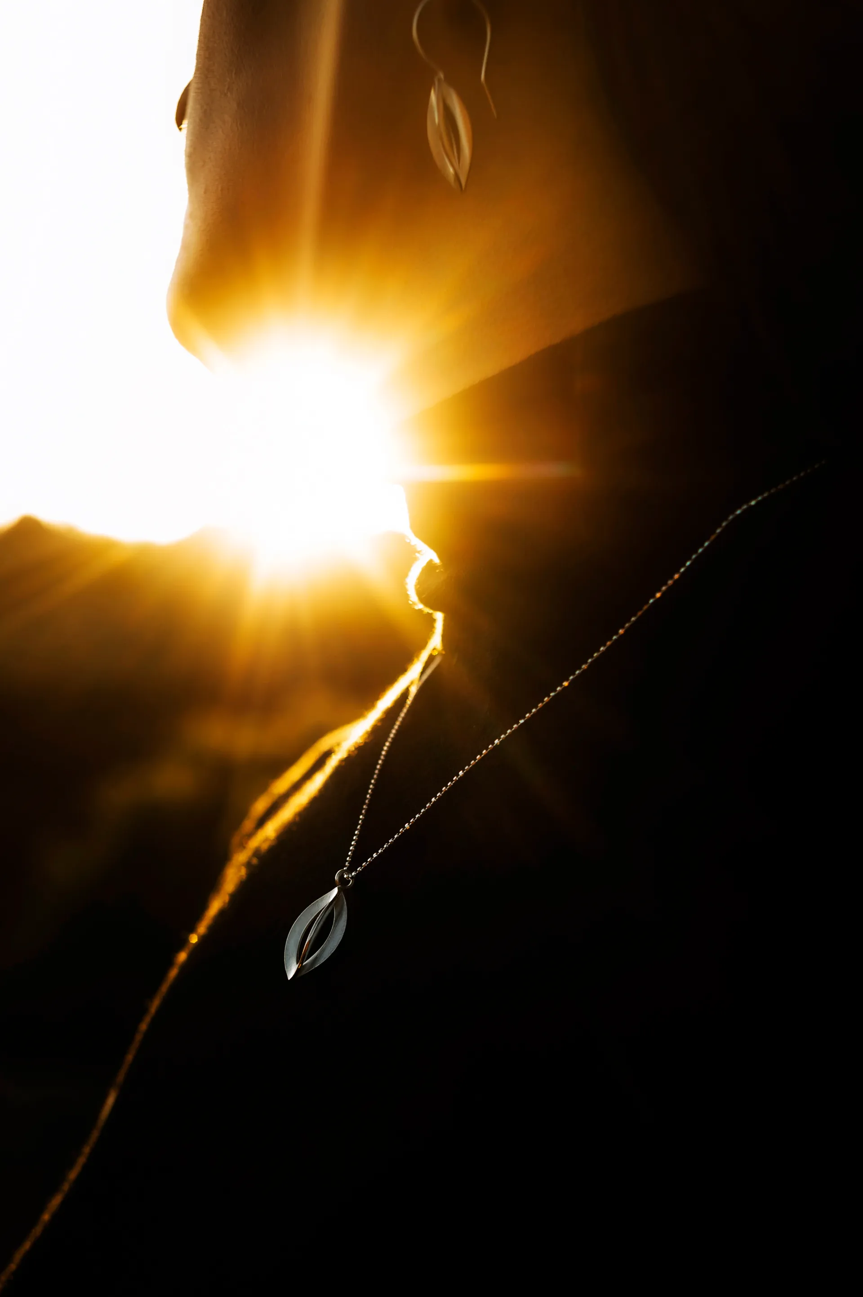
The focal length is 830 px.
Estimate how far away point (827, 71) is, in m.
0.150
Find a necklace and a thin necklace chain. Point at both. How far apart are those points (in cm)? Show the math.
Necklace: at (344, 876), depth ≈ 19.2 cm
Thin necklace chain: at (348, 872), depth ≈ 19.6 cm
Offset across the image ≈ 0.1 cm
Depth offset = 19.6 - 19.2 = 0.4 cm
Straight-line distance = √(offset across the image² + depth offset²) = √(0.1² + 0.4²) = 0.4 cm
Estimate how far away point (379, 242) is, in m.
0.184
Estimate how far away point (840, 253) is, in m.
0.152
